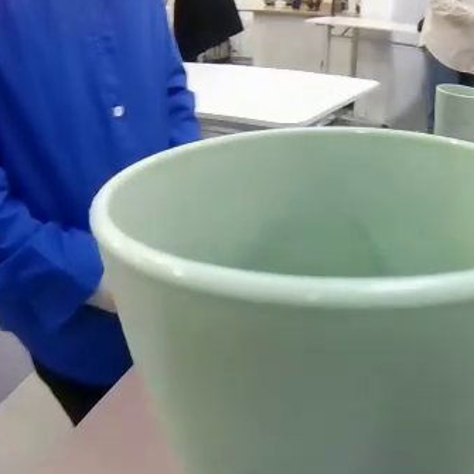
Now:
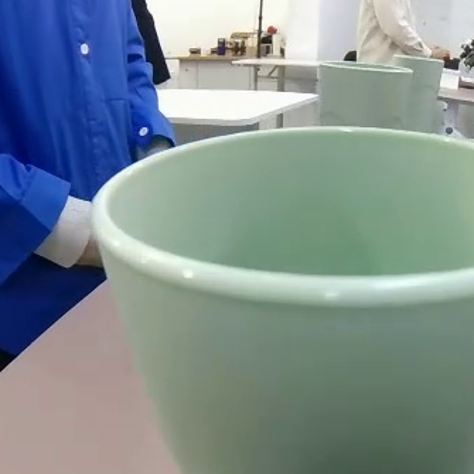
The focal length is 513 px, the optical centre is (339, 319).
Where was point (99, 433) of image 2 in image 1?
out of view
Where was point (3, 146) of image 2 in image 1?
[50, 213]
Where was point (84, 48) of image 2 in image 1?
[117, 111]
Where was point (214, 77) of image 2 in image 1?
[287, 31]
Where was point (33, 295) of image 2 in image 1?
[83, 333]
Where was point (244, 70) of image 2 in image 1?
[317, 28]
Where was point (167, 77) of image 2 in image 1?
[240, 29]
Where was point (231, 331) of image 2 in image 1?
on the gripper
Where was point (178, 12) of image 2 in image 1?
out of view
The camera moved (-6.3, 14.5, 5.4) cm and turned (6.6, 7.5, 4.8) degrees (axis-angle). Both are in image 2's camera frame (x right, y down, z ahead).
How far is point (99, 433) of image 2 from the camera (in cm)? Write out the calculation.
Match in image 1: out of view, so can't triangulate
Depth by eye ≈ 23.8 cm
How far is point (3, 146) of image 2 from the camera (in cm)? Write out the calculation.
Match in image 1: (50, 213)
Lens distortion: too large to triangulate
Depth by eye ≈ 43.4 cm
